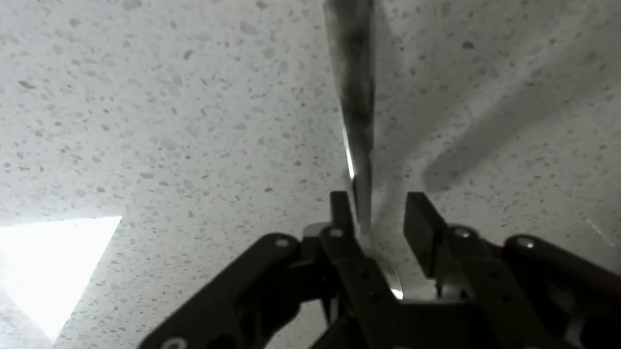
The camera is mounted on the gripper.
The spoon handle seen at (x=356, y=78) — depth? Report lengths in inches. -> The spoon handle seen at (x=356, y=78) sits about 5.4 in away.
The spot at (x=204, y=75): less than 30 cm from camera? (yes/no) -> yes
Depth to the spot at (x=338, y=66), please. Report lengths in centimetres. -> 13.4 cm or so.
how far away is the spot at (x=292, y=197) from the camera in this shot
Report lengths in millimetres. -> The depth is 174 mm.
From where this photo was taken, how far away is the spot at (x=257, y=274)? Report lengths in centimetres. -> 10.3 cm, roughly.
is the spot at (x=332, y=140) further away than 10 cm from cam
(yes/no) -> yes
